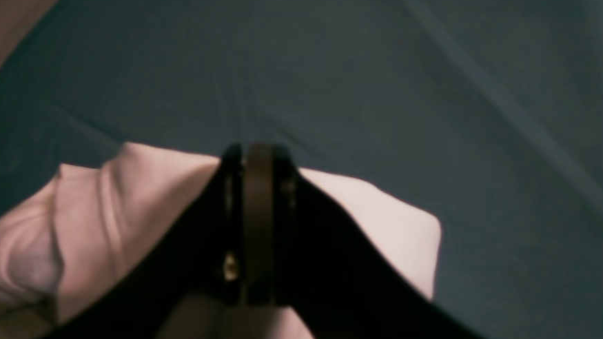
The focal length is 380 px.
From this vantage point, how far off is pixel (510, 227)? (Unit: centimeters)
The camera is 19.5 cm from pixel (510, 227).

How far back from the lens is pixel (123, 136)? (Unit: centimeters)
Its depth is about 31.4 cm.

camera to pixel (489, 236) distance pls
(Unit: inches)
The depth is 7.7 in.

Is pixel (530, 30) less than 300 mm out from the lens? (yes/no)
Yes.

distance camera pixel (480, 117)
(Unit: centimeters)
Roughly 22.4 cm from the viewpoint.

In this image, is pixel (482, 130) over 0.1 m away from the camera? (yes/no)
Yes.

